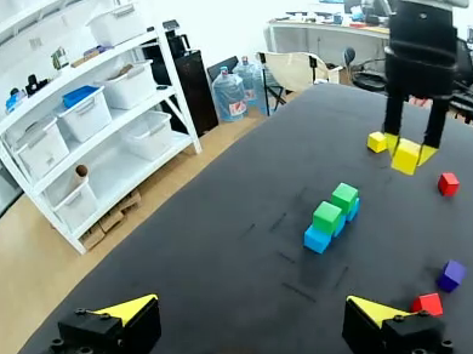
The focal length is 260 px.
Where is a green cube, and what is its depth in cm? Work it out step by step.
Position in the image: (326, 216)
Endpoints: (320, 231), (332, 204)
Size in the image = √((332 − 320)² + (231 − 204)²) = 30 px
Real size ≈ 4.0 cm
Depth = focal length × real size ÷ size in the image = 260 × 4.0 ÷ 30 = 34.7 cm
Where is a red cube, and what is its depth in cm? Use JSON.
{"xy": [448, 183], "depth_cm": 36.5}
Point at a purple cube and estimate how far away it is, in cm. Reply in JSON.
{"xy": [452, 274], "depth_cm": 25.8}
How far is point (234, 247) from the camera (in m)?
0.39
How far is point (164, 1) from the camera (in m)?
1.46
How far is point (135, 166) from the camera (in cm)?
160.5
